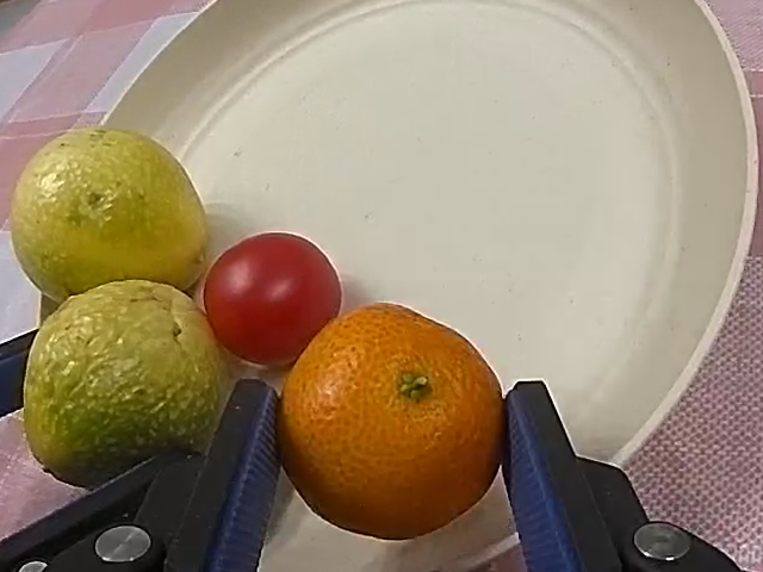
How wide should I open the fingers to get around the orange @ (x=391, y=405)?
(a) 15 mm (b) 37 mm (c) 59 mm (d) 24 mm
b
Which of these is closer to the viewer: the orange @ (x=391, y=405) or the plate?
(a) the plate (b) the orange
b
